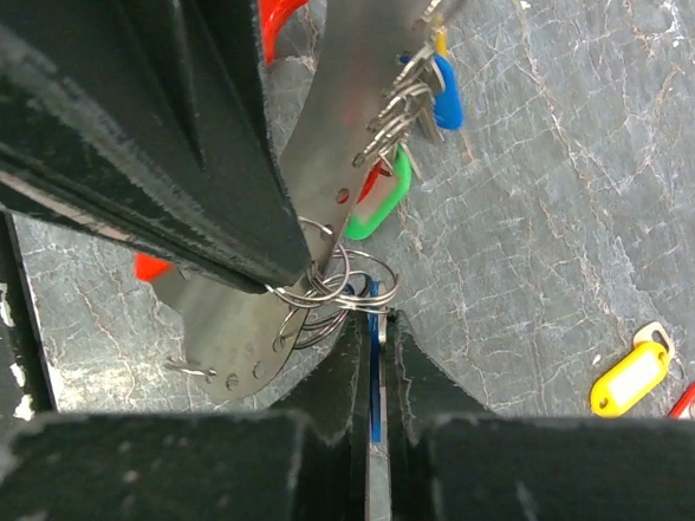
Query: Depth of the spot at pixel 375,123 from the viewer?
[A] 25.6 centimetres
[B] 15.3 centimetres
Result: [B]
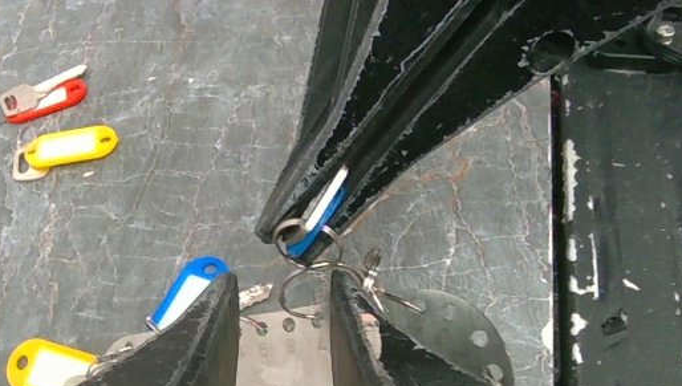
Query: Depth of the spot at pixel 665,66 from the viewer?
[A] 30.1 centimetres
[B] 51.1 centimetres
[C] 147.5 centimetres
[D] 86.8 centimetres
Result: [A]
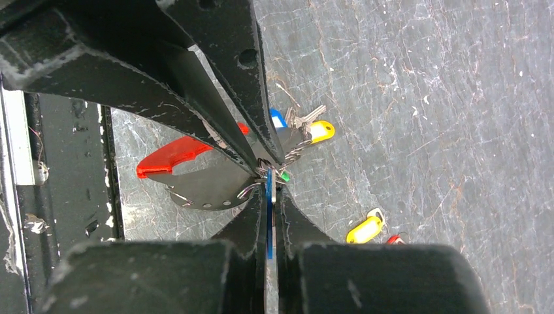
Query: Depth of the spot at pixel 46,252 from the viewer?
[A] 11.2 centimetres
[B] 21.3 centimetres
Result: [B]
